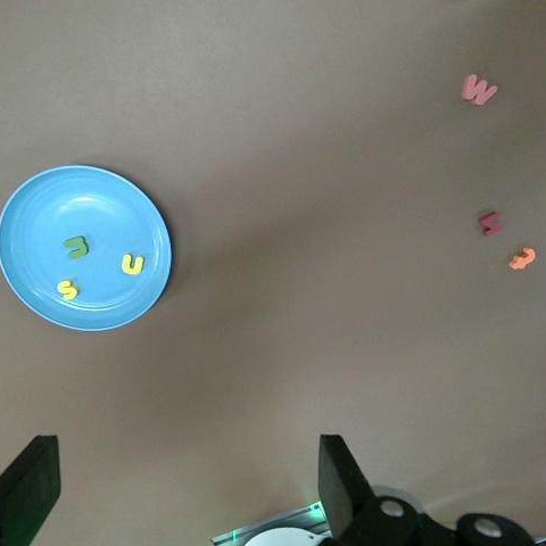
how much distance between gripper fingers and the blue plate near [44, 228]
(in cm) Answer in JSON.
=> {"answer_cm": 41.5}
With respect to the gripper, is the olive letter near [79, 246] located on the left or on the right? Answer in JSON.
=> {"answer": "left"}
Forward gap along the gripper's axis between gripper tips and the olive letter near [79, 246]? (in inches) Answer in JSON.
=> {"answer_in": 14.1}
